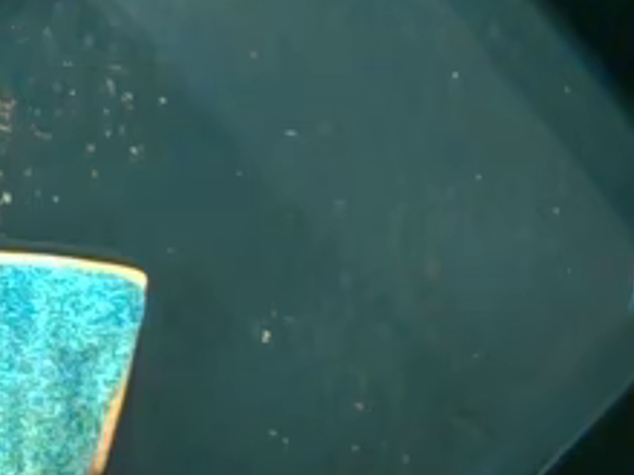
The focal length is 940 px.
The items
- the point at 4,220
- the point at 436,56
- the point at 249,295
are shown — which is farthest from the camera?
the point at 436,56

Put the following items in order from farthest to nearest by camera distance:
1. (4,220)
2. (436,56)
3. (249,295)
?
(436,56) > (249,295) > (4,220)

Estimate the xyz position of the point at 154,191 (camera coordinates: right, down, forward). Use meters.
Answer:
(-0.036, -0.010, 0.208)

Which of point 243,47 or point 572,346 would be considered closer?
point 243,47

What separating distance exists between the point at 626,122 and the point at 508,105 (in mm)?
32

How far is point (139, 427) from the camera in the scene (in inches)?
7.86

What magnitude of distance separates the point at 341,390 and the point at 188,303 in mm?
40

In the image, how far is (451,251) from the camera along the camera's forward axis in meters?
0.23

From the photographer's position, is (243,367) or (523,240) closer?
(243,367)

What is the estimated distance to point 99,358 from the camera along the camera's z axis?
0.549 ft

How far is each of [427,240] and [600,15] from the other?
0.229ft

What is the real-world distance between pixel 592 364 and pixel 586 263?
24mm

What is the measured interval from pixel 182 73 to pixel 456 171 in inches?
2.76

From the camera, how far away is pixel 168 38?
0.702 feet

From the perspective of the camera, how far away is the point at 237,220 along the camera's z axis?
215mm

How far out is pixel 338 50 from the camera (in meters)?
0.23

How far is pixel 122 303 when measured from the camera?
0.17 meters

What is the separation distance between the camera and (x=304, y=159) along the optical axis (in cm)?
22.3

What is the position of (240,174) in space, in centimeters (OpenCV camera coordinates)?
(-1.8, -1.4, 21.7)

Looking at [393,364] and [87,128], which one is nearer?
[87,128]

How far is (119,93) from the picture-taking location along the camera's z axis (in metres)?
0.21

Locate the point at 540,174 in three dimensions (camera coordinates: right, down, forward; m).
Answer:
(0.052, -0.015, 0.247)
